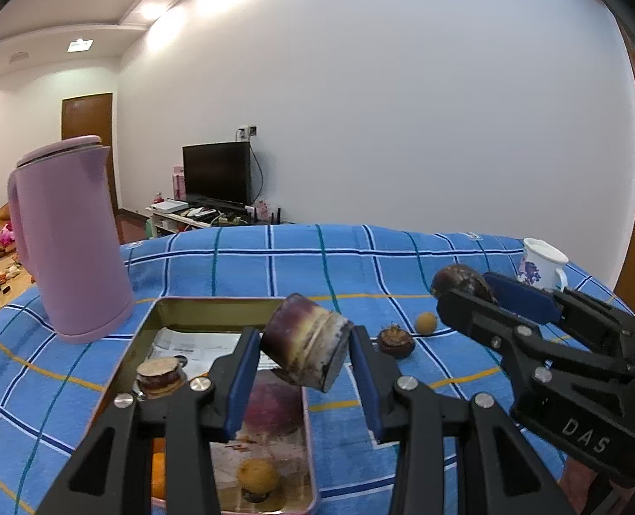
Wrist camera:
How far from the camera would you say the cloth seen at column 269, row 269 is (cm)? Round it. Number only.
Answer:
36
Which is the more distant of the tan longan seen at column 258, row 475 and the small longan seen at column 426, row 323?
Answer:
small longan
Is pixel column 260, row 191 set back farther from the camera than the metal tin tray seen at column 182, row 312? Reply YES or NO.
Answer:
YES.
